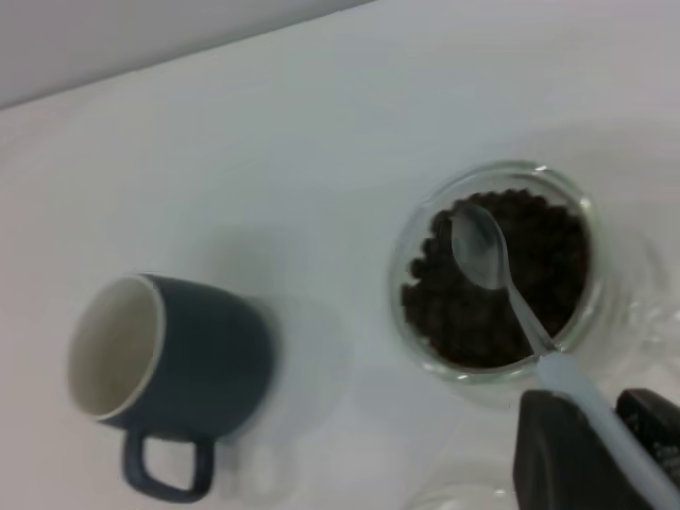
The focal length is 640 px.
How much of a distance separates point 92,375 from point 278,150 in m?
0.190

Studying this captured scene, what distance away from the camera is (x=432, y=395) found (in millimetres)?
326

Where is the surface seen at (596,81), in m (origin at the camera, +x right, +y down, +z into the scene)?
(0.131, -0.090, 0.327)

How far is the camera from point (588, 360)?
0.289 meters

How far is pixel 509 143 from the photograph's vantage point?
34.4cm

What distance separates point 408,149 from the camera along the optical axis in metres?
0.381

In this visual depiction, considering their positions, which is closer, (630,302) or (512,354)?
(512,354)

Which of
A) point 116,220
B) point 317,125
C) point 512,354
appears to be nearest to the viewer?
point 512,354

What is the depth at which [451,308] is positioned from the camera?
25.6cm

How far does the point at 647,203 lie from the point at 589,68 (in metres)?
0.082

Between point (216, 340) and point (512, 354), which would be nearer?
point (512, 354)

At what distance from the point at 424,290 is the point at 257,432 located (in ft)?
0.551

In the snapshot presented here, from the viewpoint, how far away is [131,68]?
59.6 centimetres

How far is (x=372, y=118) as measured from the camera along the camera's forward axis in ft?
1.331

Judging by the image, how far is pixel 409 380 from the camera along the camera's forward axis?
13.21 inches

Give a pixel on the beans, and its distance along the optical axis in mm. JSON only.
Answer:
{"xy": [474, 316], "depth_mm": 247}

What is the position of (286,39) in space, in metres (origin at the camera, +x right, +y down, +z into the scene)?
(-0.035, -0.163, 0.479)
